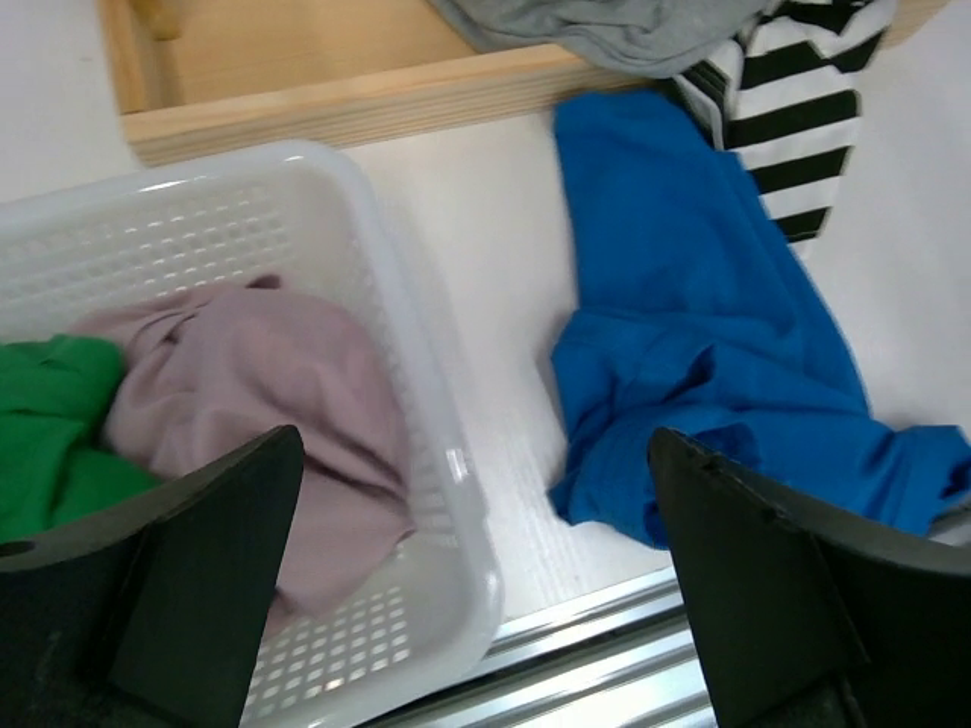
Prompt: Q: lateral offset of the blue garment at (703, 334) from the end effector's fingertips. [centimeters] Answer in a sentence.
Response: The arm's lateral step to align the jaws with the blue garment at (703, 334) is 13.4 centimeters right.

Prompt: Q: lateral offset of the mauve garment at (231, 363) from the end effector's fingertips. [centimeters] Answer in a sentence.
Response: The arm's lateral step to align the jaws with the mauve garment at (231, 363) is 11.2 centimeters left.

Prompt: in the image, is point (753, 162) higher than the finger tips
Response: Yes.

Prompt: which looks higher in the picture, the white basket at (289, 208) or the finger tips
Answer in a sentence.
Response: In the picture, the white basket at (289, 208) appears higher than the finger tips.

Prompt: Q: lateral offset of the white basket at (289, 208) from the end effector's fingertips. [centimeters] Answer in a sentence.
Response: The arm's lateral step to align the jaws with the white basket at (289, 208) is 10.4 centimeters left.

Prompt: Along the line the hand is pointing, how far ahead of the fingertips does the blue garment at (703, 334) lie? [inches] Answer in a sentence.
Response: Depth-wise, along the approach, the blue garment at (703, 334) lies in front of the fingers by 6.8 inches.

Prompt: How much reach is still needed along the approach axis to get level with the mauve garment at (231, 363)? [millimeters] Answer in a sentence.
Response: Measured along the approach axis, the fingertips are short of the mauve garment at (231, 363) by 88 millimeters.

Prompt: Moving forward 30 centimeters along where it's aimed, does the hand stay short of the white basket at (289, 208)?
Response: no

